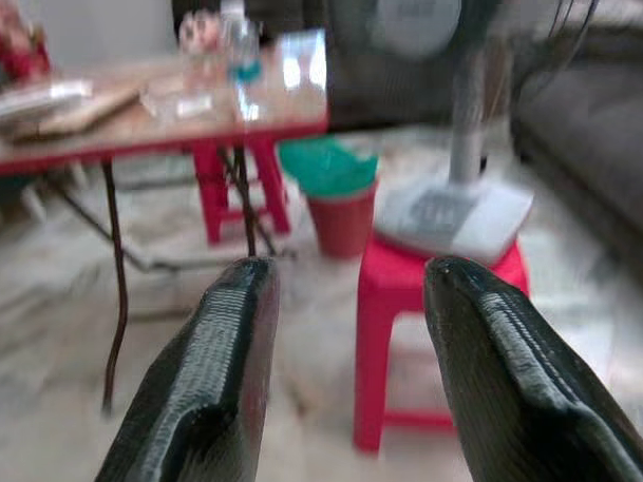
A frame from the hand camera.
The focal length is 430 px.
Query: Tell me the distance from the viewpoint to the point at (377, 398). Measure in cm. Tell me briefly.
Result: Around 82.2 cm.
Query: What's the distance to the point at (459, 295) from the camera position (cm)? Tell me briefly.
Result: It's 7.8 cm away.
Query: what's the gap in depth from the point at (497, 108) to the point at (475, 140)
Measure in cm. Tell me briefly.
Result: By about 13.9 cm.
